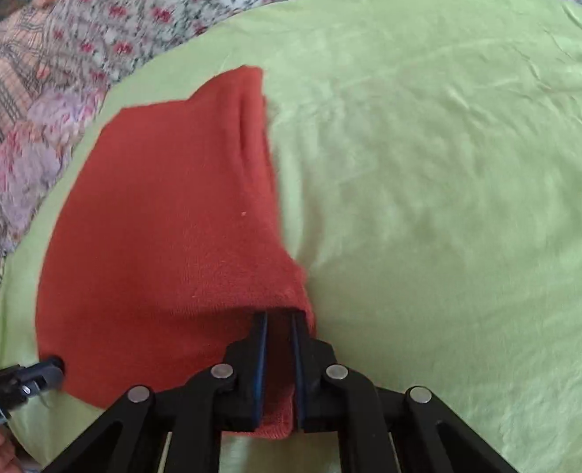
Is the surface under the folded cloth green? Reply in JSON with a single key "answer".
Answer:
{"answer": "yes"}
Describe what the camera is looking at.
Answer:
A folded piece of reddish fabric lies on a pale green cloth. Black gripper parts with small bolts reach in from the bottom edge, and some flower-patterned fabric shows in the upper left corner.
The spot at pixel [492, 142] — depth?
Answer:
Approximately 121mm
In this picture, how far from the camera is the spot at pixel [172, 267]?
Answer:
Approximately 137mm
Is the spot at pixel [110, 177] more than 400mm from where the picture was taken? Reply YES or NO.
Answer:
NO
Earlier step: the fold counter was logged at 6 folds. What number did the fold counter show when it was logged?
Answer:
6 folds
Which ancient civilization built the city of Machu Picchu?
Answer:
The Inca
Which sits in front relative to the camera, the spot at pixel [79, 198] or the point at [158, 232]?
Answer:
The point at [158, 232]
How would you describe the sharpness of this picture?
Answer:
Slightly soft and blurry
